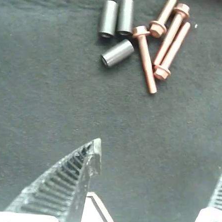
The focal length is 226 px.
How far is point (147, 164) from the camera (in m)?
0.274
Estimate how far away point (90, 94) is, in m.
0.259
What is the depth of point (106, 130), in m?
0.264
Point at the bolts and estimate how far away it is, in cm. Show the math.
Pixel: (146, 60)
Opposite edges: (140, 26), (148, 90)
Size in pixels = sqrt((148 - 140)**2 + (90 - 26)**2) = 64 px
True size ~ 7.3 cm
Distance from the camera = focal length * true size / size in pixels = 226 * 7.3 / 64 = 25.8 cm
